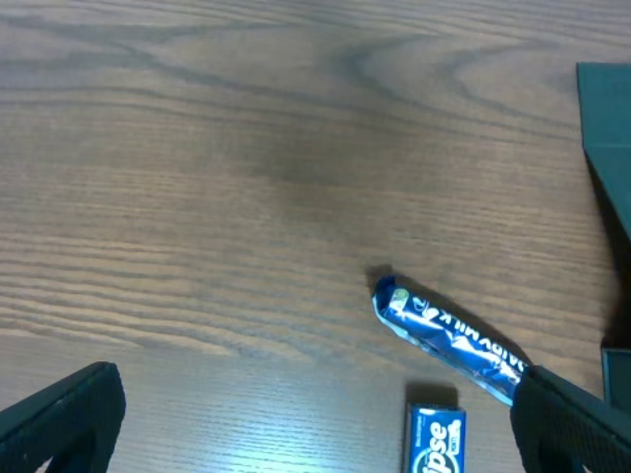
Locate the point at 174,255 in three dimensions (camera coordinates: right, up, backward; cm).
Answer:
(-11.4, -1.5, -34.3)

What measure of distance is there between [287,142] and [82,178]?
0.574 ft

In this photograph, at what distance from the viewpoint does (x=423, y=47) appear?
0.375 metres

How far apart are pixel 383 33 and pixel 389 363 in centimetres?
28.3

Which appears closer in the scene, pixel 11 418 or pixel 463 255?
pixel 11 418

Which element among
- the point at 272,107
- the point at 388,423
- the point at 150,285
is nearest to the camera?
the point at 388,423

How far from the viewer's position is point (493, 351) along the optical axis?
30.0 centimetres

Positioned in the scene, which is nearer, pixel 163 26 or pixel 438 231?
pixel 438 231

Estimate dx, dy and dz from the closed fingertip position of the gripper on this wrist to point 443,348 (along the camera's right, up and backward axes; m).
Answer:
(0.093, -0.047, -0.212)

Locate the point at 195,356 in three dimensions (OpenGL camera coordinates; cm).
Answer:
(-9.3, -9.3, -32.9)

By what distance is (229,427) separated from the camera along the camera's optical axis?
319 millimetres

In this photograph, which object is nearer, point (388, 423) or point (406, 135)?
point (388, 423)

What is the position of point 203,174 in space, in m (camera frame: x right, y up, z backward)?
(-0.094, 0.052, -0.356)

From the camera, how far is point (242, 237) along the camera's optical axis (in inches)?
13.61

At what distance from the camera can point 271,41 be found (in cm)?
37.8

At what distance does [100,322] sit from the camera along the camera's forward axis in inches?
13.16

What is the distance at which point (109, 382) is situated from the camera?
91mm

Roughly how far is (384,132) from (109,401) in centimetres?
31.4

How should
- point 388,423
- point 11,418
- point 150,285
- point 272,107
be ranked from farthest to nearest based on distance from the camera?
point 272,107, point 150,285, point 388,423, point 11,418

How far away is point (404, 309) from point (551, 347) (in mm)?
124

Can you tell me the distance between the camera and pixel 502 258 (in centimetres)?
34.0

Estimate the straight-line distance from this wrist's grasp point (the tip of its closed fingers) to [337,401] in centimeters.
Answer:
24.4

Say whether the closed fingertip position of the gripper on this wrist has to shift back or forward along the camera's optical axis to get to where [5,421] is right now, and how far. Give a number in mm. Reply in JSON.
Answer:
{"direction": "back", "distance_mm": 30}

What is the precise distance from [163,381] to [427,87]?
0.324 metres

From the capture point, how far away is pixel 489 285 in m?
0.336

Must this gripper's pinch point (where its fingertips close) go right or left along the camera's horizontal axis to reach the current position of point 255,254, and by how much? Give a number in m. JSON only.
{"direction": "left", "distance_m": 0.047}

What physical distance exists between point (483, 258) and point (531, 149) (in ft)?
0.341
